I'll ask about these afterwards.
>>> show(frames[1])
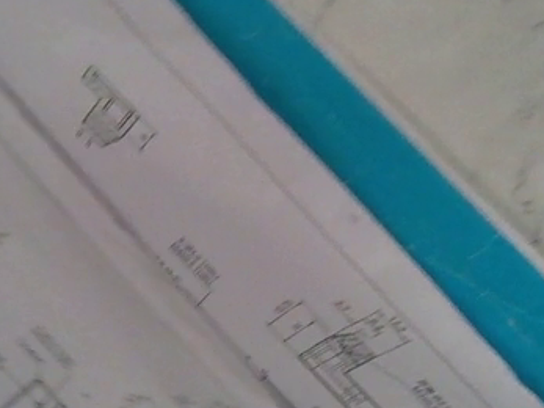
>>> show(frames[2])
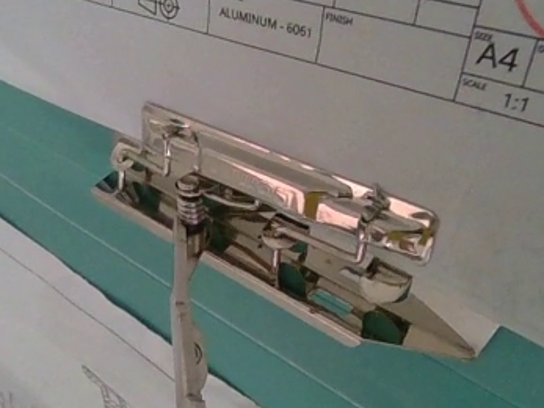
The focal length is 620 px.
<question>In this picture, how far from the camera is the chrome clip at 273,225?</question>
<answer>5.2 inches.</answer>
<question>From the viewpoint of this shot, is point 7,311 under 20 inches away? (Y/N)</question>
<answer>Y.</answer>
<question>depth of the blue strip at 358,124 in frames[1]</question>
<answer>5.8 inches.</answer>
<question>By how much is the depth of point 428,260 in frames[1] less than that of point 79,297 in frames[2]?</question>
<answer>1.6 inches.</answer>
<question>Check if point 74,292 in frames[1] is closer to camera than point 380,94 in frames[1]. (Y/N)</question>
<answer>N.</answer>
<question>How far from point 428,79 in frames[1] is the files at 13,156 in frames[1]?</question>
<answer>4.7 inches.</answer>
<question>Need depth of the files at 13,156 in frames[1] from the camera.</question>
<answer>7.1 inches.</answer>
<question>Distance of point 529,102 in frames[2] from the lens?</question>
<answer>3.7 inches.</answer>
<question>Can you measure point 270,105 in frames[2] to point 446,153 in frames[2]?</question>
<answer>1.4 inches.</answer>
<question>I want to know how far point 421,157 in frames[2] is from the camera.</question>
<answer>4.2 inches.</answer>
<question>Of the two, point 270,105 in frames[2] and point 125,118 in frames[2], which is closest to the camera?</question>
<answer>Point 270,105 in frames[2].</answer>
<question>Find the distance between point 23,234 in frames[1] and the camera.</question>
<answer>7.4 inches.</answer>
